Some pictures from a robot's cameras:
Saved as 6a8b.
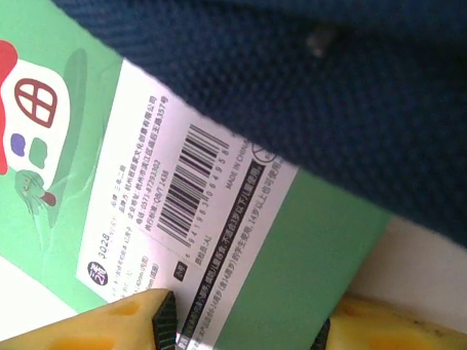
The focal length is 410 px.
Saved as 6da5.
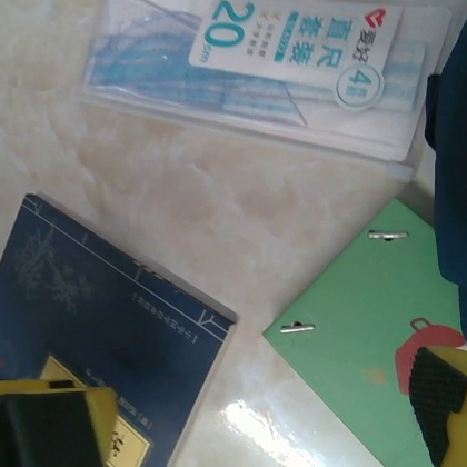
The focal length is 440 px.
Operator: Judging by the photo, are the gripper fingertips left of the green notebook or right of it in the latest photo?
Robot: Left.
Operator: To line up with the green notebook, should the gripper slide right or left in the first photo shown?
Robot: Left.
